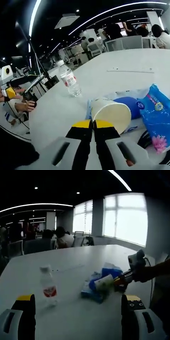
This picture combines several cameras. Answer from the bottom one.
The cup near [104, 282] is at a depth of 31.0 cm.
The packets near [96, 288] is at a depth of 31.3 cm.
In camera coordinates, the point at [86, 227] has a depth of 354.8 cm.
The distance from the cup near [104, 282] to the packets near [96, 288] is 4.7 cm.
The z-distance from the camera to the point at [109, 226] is 261.5 cm.
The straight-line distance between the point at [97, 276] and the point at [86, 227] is 346.2 cm.
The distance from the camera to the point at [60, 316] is 20.1 cm.
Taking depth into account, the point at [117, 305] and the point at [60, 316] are 23.9 cm apart.
